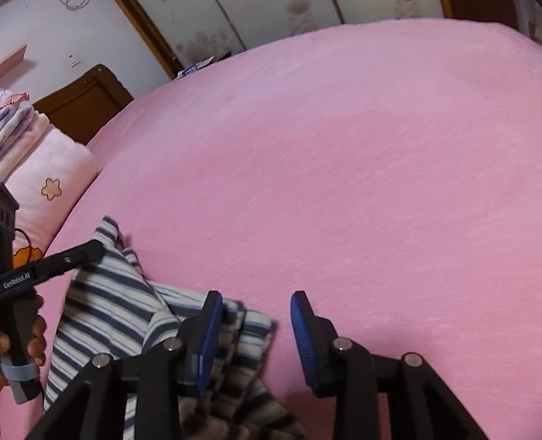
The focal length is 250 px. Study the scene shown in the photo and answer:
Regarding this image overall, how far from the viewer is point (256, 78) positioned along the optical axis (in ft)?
1.844

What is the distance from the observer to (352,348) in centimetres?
7.5

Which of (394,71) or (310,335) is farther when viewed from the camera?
(394,71)

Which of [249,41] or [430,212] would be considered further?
[249,41]

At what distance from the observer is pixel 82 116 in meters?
0.981

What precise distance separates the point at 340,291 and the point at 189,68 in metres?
1.653

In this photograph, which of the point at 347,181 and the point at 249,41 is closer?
the point at 347,181

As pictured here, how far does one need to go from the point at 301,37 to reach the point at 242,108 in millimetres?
633

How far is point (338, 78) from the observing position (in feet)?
1.248

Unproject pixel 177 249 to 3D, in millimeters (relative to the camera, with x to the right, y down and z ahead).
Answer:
(-101, 32, 250)

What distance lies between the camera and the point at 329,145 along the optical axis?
10.30 inches

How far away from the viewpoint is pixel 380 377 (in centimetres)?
6.4

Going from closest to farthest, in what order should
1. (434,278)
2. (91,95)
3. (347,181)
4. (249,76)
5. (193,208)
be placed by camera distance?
(434,278)
(347,181)
(193,208)
(249,76)
(91,95)

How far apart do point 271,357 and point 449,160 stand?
0.760ft

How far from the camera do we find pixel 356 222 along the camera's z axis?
186 mm

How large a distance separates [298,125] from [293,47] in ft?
1.976

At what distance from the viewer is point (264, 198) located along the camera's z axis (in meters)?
0.246

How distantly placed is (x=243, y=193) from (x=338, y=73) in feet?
1.091

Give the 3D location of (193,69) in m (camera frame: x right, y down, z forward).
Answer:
(-0.480, -0.974, 1.283)

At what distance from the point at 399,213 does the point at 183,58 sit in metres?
2.142

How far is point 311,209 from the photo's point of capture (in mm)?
213

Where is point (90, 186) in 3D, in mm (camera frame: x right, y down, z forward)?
(-546, -112, 588)

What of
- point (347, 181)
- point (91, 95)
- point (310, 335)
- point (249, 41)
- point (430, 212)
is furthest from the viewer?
point (249, 41)
